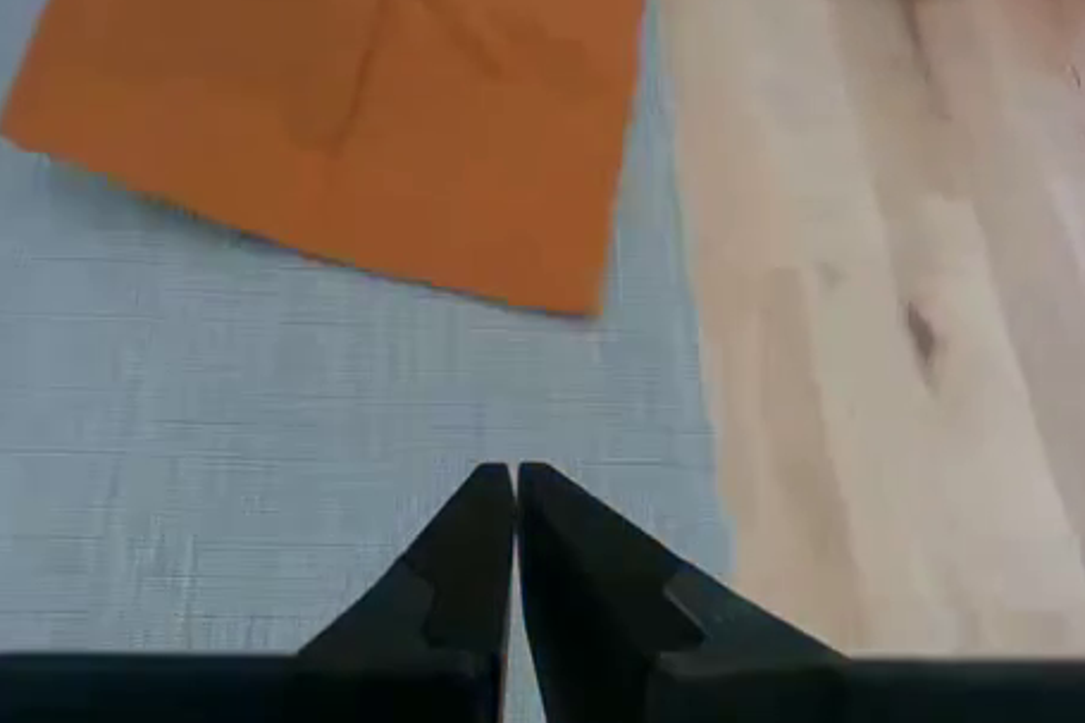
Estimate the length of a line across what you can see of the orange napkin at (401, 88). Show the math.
Actual size ~ 24.6 cm
Edge pixels: (36, 31), (625, 123)
Size in the image = sqrt((625 - 36)**2 + (123 - 31)**2) = 596 px
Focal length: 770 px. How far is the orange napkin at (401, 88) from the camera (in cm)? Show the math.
Depth = focal length * actual size / size in the image = 770 * 24.6 / 596 = 31.8 cm
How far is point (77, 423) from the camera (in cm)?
27.9
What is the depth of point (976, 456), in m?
0.30
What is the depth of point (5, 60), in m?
0.35
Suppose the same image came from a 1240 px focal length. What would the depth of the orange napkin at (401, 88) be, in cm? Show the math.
Depth = focal length * actual size / size in the image = 1240 * 24.6 / 596 = 51.2 cm
